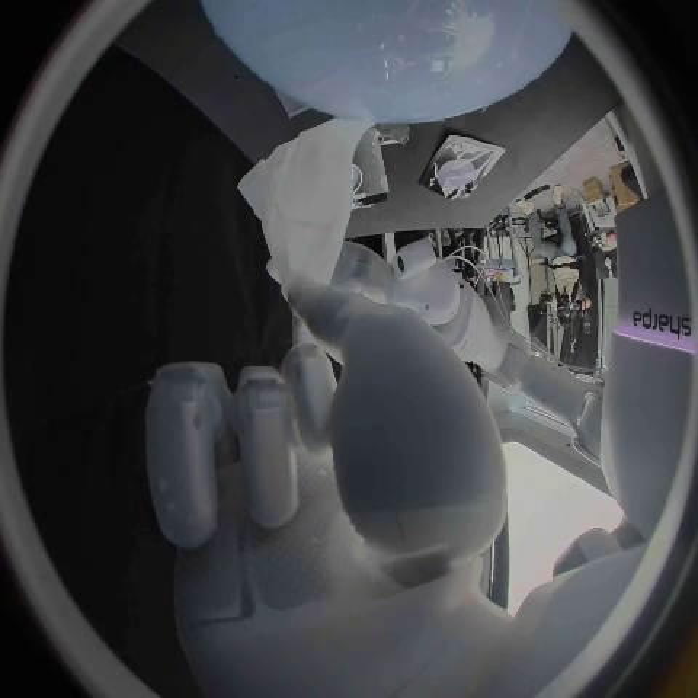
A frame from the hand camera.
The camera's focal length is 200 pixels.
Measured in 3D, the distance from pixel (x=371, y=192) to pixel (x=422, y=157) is 130 millimeters.
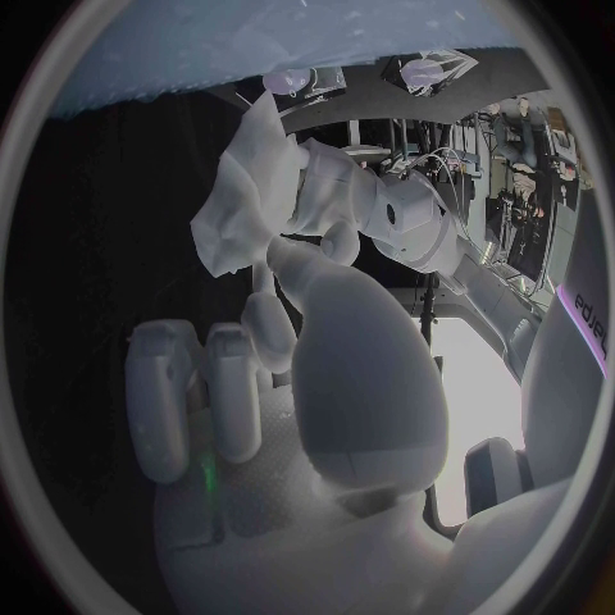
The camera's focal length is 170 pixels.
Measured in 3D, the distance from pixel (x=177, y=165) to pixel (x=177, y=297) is 365 millimeters.
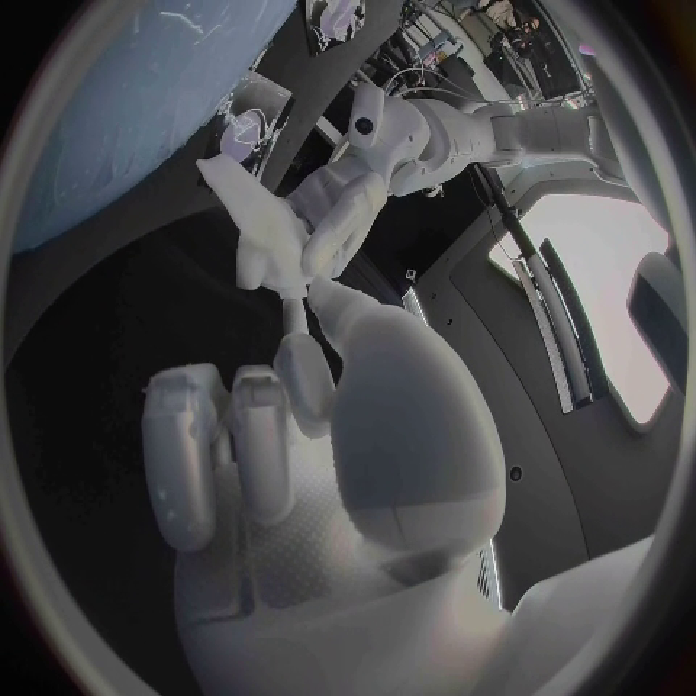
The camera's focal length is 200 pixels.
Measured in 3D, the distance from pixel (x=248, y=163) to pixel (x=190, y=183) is 137 millimeters.
